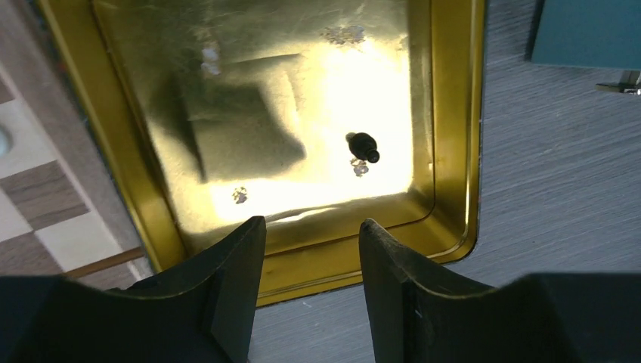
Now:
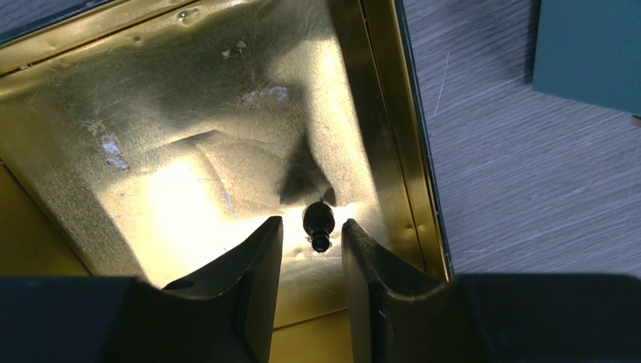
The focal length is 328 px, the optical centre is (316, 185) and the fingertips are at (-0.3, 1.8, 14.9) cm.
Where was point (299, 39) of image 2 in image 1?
out of view
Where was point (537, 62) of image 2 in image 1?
[537, 42]
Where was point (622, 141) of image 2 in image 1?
[579, 116]
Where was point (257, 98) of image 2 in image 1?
[339, 33]
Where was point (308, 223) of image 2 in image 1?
[355, 147]
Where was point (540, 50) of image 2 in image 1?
[540, 33]
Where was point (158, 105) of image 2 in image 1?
[260, 23]
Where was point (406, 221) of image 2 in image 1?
[429, 157]
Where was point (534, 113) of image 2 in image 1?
[527, 84]
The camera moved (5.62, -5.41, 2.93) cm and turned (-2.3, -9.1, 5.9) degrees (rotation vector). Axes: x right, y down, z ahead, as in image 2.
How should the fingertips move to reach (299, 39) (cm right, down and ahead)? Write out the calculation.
Same point in image 1: out of view, so can't triangulate
Estimated depth ≈ 13.0 cm
Right of the camera = (x − centre x) × depth ÷ focal length = (299 − 316) × 13.0 ÷ 328 = -0.7 cm
Down from the camera = (y − centre y) × depth ÷ focal length = (39 − 185) × 13.0 ÷ 328 = -5.8 cm
Offset = (right, down, depth) − fingertips = (-0.7, -5.8, 13.0) − (-0.3, 1.8, 14.9) = (-0.4, -7.6, -1.9) cm
Is that point where the fingertips would close? no
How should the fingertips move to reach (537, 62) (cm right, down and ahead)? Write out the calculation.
Same point in image 1: (537, 42)
Lens distortion: small
Corrected for the turn = (537, 42) rotated by (2.3, 9.1, -5.9) degrees = (609, -23)
Shift in y = -23 − 62 = -85 px
Pixels from centre = -23 − 185 = -208 px
Depth = (focal length × move down − pixels from centre × move ahead) ÷ shift = (328 × (-5.41) − (-208) × 2.93) ÷ (-85) = (-1774.48 − (-609.44)) ÷ (-85) = -1165.04 ÷ (-85) = 13.7 cm
Right of the camera ≈ 9.4 cm
Down from the camera ≈ -5.2 cm
Offset = (right, down, depth) − fingertips = (9.4, -5.2, 13.7) − (-0.3, 1.8, 14.9) = (9.7, -7.0, -1.2) cm
Is that point where the fingertips would close? no
